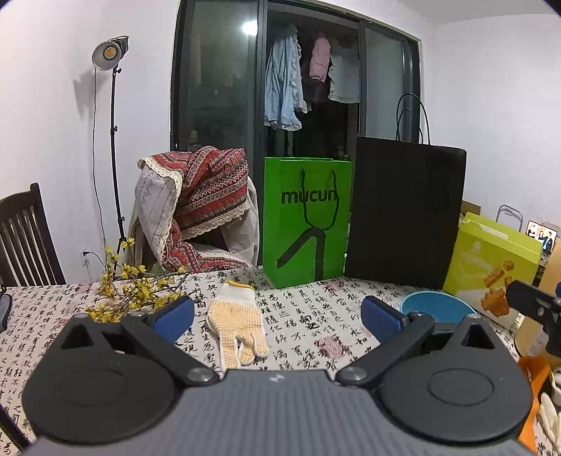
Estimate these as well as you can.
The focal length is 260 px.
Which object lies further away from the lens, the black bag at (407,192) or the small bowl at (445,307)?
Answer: the black bag
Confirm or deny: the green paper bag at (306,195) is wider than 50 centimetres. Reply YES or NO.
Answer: NO
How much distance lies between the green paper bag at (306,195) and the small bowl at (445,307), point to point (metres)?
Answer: 0.350 metres
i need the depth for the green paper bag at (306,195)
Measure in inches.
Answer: 20.6 inches
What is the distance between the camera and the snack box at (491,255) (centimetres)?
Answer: 41.8 centimetres
